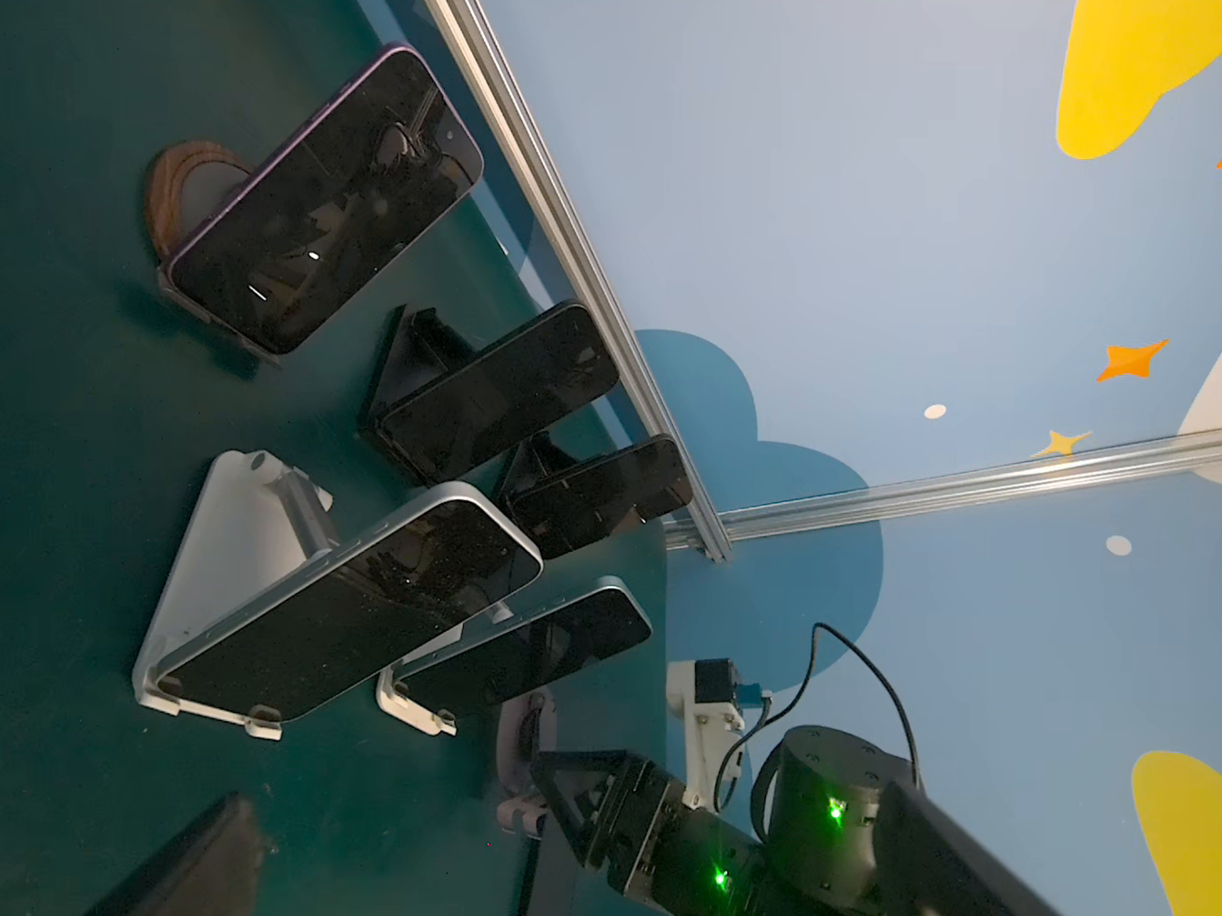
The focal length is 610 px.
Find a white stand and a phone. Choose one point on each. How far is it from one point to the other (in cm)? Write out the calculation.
White stand: at (242, 546), depth ≈ 28.0 cm
Phone: at (369, 174), depth ≈ 26.9 cm
Offset in the image plane ≈ 16.7 cm
Depth offset = 28.0 − 26.9 = 1.1 cm
Total distance = √(offset in the image plane² + depth offset²) = √(16.7² + 1.1²) = 16.7 cm
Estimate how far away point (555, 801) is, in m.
0.377
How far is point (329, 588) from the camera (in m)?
0.224
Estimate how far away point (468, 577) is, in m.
0.242
